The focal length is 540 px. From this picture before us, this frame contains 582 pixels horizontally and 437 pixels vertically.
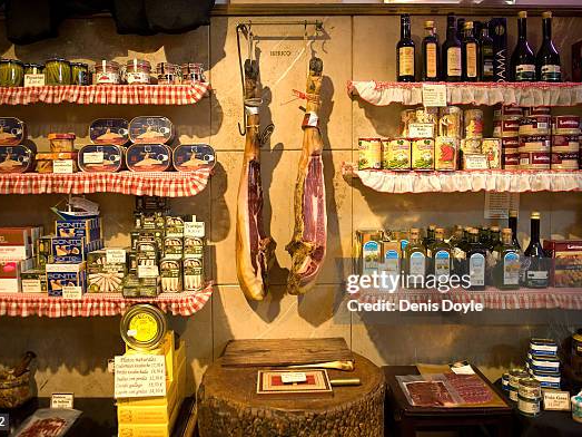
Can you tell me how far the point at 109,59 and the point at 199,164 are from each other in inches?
30.4

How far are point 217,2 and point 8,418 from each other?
223cm

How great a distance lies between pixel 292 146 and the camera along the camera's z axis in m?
2.75

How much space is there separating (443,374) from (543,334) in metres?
0.64

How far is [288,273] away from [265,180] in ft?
1.64

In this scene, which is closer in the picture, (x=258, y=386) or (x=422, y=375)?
(x=258, y=386)

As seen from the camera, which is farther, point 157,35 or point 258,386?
point 157,35

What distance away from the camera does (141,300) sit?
238 centimetres

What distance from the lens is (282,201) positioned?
2.76m

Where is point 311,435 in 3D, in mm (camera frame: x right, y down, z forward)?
(76, 823, 2045)

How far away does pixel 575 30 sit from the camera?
2.80 m

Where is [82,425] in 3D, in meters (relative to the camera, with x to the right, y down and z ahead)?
(-0.97, 0.96, 2.46)

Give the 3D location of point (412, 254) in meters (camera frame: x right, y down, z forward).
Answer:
(0.57, 0.17, 2.56)

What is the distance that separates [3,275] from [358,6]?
2130 millimetres

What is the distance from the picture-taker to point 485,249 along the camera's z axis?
261cm

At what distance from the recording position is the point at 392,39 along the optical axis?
9.02ft

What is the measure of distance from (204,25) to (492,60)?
1.39 metres

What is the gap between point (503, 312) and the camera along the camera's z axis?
2878 mm

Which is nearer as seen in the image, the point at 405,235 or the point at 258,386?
the point at 258,386

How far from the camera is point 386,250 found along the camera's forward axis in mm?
2560

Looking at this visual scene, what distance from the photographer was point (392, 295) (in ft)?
8.34
